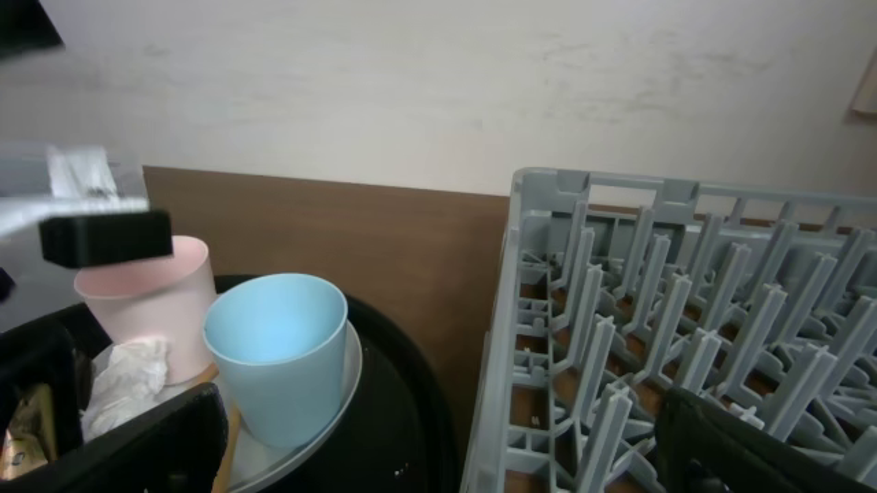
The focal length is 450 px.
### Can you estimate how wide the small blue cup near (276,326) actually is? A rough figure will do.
0.07 m

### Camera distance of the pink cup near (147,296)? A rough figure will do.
0.26 m

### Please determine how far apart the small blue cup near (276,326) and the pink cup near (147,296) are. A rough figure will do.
0.08 m

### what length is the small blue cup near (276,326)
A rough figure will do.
0.10 m

